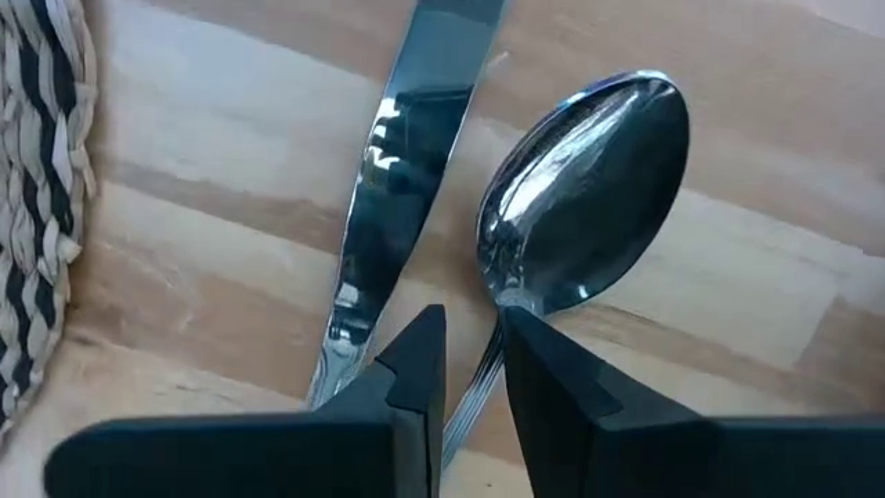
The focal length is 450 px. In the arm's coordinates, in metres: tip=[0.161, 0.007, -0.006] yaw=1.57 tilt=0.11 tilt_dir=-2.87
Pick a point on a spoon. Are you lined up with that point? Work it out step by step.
Spoon: pixel (588, 180)
Where the gripper would land: (486, 325)
Offset right in the image ≈ 0.021 m
Offset up in the image ≈ 0.036 m
Image right, in the arm's axes = (cos(yaw), sin(yaw)) = (cos(1.57), sin(1.57)) = (0.001, 1.000)
Image up, in the arm's axes = (-sin(yaw), cos(yaw)) = (-1.000, 0.001)
Move = offset right · image right + offset up · image up = 0.021 · (0.001, 1.000) + 0.036 · (-1.000, 0.001) = (-0.036, 0.021) m
Goal = tip + move = (0.161, 0.007) + (-0.036, 0.021) = (0.125, 0.028) m
Length of the move = √((-0.036)² + 0.021²) = 0.042 m
Lined up (within 0.02 m)? 0.042 ≥ 0.02, so no
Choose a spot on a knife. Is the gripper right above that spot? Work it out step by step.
Knife: pixel (401, 180)
Where the gripper would land: (486, 325)
Offset right in the image ≈ -0.020 m
Offset up in the image ≈ 0.035 m
Image right, in the arm's axes = (cos(yaw), sin(yaw)) = (cos(1.57), sin(1.57)) = (0.001, 1.000)
Image up, in the arm's axes = (-sin(yaw), cos(yaw)) = (-1.000, 0.001)
Move = offset right · image right + offset up · image up = -0.020 · (0.001, 1.000) + 0.035 · (-1.000, 0.001) = (-0.035, -0.020) m
Goal = tip + move = (0.161, 0.007) + (-0.035, -0.020) = (0.126, -0.013) m
Length of the move = √((-0.035)² + (-0.020)²) = 0.040 m
Lined up (within 0.02 m)? 0.040 ≥ 0.02, so no
